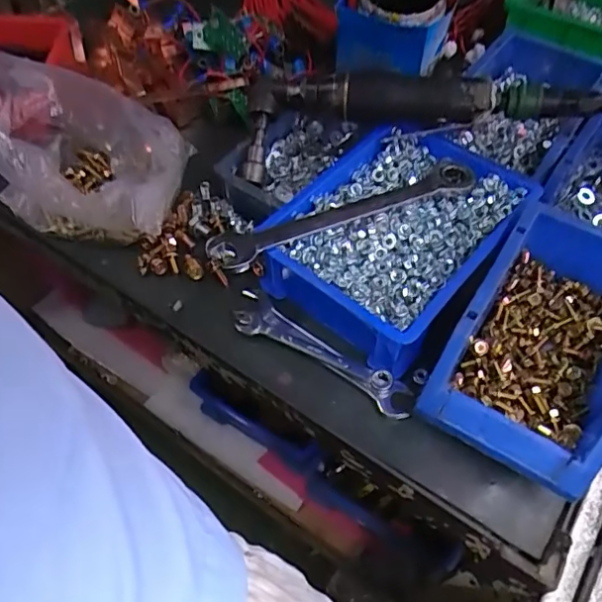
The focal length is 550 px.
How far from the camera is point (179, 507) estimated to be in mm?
217

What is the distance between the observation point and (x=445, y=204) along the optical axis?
1.470ft

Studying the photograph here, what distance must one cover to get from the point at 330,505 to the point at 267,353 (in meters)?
0.384

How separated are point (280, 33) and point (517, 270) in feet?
1.253

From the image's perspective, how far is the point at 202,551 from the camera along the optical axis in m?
0.216

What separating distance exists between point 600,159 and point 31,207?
0.519m

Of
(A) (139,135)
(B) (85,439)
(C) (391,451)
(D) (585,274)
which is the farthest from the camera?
(A) (139,135)

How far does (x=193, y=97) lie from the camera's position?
546 mm

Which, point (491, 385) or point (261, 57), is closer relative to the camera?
point (491, 385)

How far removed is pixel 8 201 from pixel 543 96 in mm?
460

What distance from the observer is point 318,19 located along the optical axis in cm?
61.3

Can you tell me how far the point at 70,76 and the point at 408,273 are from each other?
327 millimetres

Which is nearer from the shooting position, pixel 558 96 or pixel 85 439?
pixel 85 439

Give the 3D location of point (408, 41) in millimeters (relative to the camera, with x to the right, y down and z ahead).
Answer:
(99, -240, 512)

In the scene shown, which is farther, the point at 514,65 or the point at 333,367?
the point at 514,65

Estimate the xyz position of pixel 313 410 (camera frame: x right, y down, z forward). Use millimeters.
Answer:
(9, 78, 396)

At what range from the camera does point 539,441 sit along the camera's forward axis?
353 millimetres

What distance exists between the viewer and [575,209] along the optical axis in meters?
0.481

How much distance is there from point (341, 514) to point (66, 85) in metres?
0.586

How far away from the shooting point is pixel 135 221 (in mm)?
415

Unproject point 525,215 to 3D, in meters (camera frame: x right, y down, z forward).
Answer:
(0.164, -0.063, 0.404)

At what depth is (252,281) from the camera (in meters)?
0.465

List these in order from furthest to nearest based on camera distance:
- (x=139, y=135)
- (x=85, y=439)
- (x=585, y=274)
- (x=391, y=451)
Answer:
(x=139, y=135), (x=585, y=274), (x=391, y=451), (x=85, y=439)
